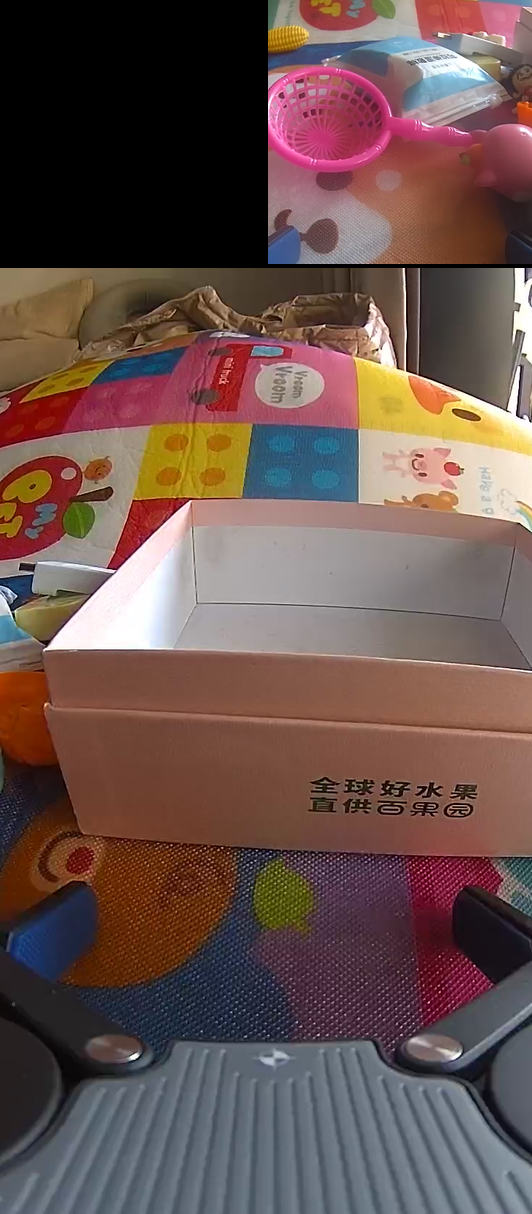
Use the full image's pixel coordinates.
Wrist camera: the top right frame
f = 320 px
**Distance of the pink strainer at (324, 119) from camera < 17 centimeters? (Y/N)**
N

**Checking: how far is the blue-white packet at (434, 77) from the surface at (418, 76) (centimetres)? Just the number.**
1.2

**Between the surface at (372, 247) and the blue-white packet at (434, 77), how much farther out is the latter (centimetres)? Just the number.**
6.7

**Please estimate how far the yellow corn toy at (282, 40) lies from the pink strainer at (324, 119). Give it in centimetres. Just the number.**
19.8

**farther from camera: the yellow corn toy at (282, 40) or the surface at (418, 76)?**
yellow corn toy at (282, 40)

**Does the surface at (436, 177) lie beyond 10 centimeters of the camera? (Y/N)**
Y

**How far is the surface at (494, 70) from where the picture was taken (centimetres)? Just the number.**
27.2

